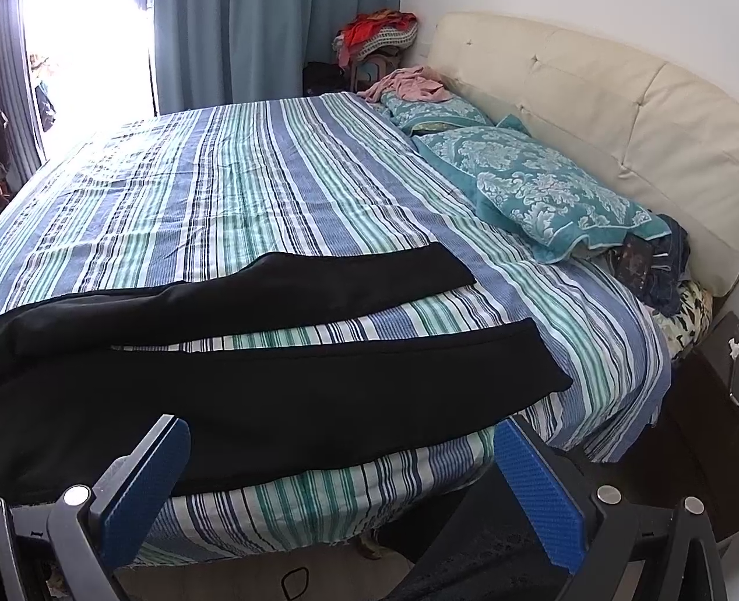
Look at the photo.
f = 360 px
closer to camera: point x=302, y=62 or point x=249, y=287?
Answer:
Point x=249, y=287 is closer to the camera.
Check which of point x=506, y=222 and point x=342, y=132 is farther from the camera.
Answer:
Point x=342, y=132 sits farther back.
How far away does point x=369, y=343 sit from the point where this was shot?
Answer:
About 17.7 inches from the camera.
